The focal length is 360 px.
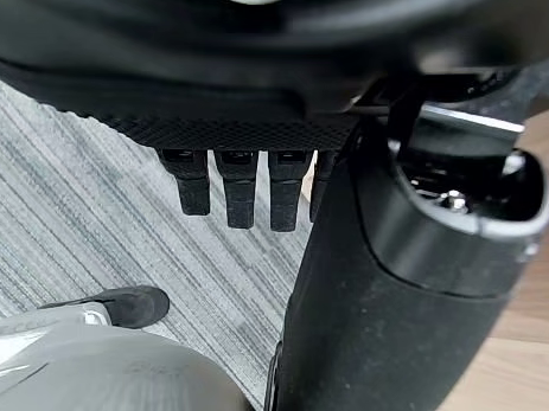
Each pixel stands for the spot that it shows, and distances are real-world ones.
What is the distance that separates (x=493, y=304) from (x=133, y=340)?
11.8cm

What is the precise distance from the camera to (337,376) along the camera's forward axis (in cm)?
8.6

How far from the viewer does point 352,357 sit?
82mm

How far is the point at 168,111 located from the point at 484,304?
0.242 feet

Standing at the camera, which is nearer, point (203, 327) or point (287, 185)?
point (287, 185)

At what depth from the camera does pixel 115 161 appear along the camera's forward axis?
0.580 metres

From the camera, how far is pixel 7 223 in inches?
20.31

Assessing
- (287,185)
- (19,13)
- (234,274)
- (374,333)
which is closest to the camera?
(19,13)

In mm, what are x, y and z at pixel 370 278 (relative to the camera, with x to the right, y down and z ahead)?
(20, 15, 74)

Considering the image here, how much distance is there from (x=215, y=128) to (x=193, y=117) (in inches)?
0.76

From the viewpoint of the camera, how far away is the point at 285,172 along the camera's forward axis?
0.143m

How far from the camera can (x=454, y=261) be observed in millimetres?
67

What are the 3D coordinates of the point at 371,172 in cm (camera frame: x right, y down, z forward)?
(2.0, -0.7, 7.3)

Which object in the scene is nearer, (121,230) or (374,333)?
(374,333)

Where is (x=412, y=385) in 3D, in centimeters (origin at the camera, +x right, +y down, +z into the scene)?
(3.2, 4.2, 8.3)

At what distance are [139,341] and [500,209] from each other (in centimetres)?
12.5

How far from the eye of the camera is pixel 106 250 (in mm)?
560

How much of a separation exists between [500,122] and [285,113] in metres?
0.040

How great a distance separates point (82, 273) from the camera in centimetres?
54.3

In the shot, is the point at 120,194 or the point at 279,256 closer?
the point at 120,194

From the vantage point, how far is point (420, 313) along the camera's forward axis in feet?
0.240

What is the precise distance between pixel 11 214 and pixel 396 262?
1.985 feet

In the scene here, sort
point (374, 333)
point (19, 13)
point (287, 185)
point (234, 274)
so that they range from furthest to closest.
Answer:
point (234, 274) → point (287, 185) → point (374, 333) → point (19, 13)
